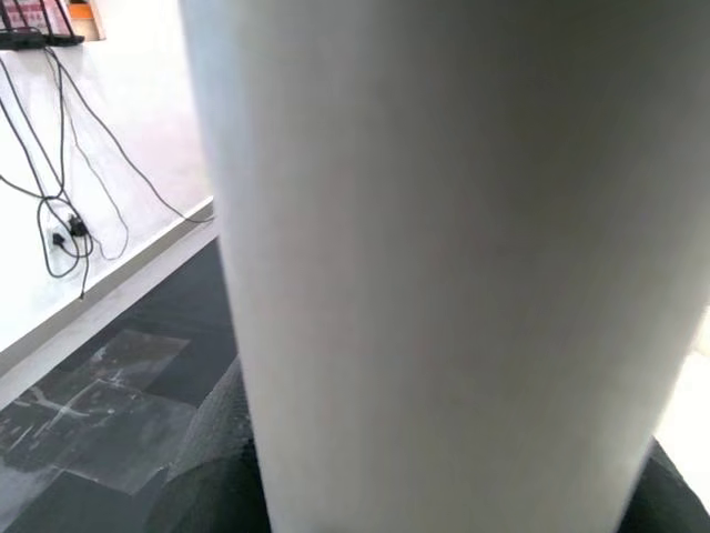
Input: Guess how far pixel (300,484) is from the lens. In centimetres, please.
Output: Roughly 6.3 centimetres.
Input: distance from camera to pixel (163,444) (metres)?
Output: Depth: 0.272 metres.
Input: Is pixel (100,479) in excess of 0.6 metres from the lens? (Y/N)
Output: N
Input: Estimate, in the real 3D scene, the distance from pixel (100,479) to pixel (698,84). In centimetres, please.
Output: Roughly 31.1 centimetres in a straight line.
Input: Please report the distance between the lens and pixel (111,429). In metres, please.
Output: 0.284 metres or so.
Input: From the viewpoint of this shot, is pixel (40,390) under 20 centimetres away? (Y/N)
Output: N
